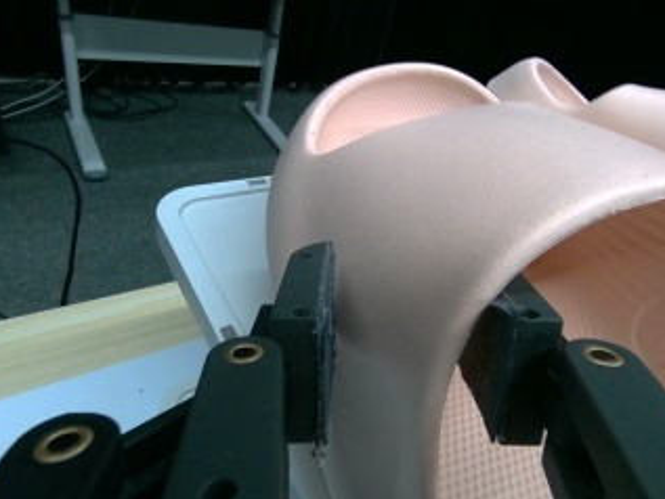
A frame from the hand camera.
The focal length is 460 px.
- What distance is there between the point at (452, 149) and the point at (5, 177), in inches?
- Approximately 67.8 inches.
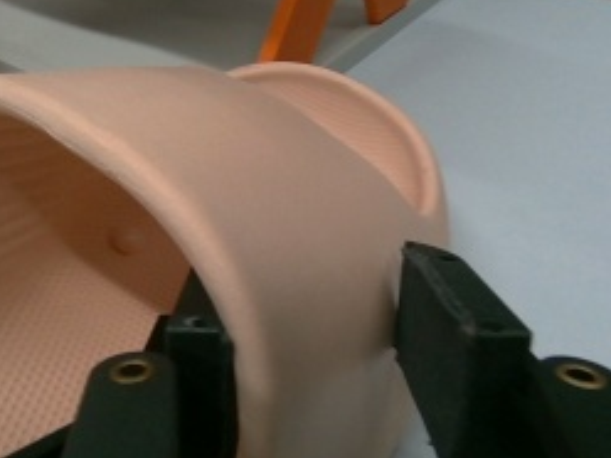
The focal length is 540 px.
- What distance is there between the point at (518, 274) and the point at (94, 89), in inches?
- Approximately 5.7 inches.
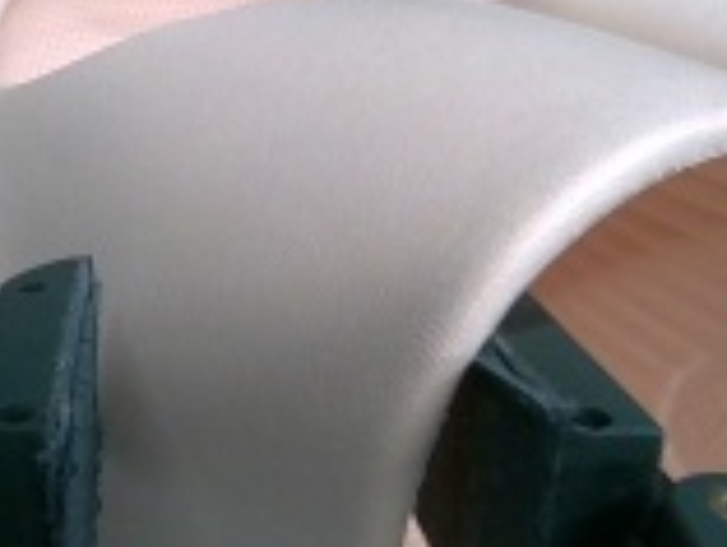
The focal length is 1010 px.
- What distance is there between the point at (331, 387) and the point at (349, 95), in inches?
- Approximately 1.3 inches.
